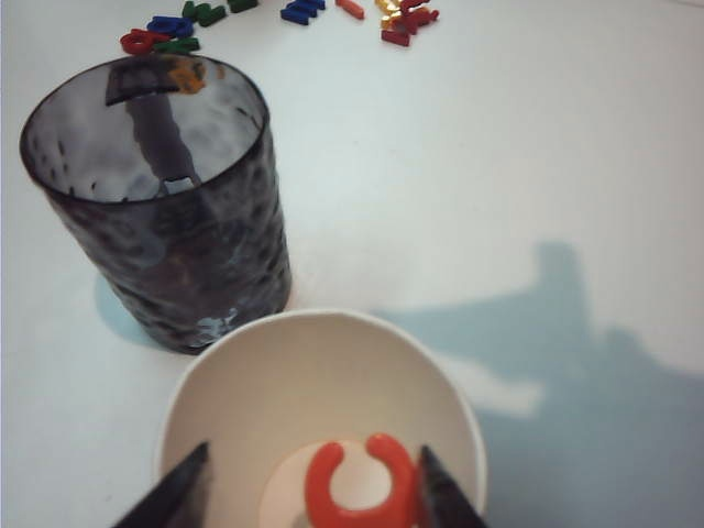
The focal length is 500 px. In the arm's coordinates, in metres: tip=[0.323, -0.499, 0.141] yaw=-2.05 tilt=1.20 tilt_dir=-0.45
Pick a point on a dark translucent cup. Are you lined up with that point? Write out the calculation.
Dark translucent cup: at (147, 151)
Going straight down, the gripper lands: below the picture
Offset right in the picture ≈ -0.086 m
Offset up in the picture ≈ 0.139 m
Picture right, in the arm's axes = (cos(yaw), sin(yaw)) = (cos(-2.05), sin(-2.05)) = (-0.461, -0.887)
Picture up, in the arm's axes = (-sin(yaw), cos(yaw)) = (0.887, -0.461)
Move = offset right · picture right + offset up · picture up = -0.086 · (-0.461, -0.887) + 0.139 · (0.887, -0.461) = (0.163, 0.012) m
Target = tip + move = (0.323, -0.499) + (0.163, 0.012) = (0.486, -0.487) m
Distance to move = √(0.163² + 0.012²) = 0.163 m
Lined up (within 0.02 m)? 0.163 ≥ 0.02, so no
